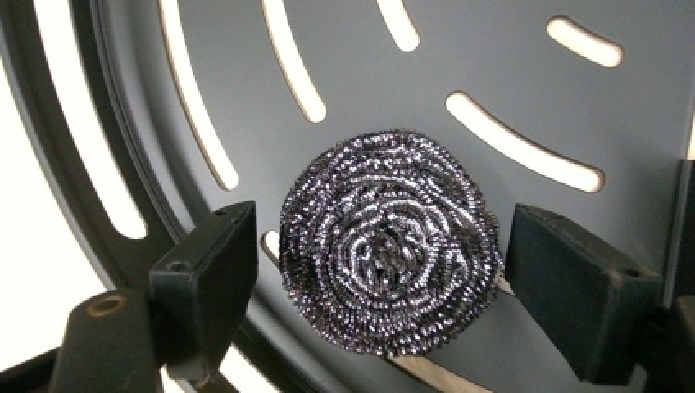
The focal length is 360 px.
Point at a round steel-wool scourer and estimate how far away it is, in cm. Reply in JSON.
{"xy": [392, 266], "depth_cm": 8.4}
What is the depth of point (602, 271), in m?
0.063
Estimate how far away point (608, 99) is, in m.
0.115
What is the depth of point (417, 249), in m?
0.084
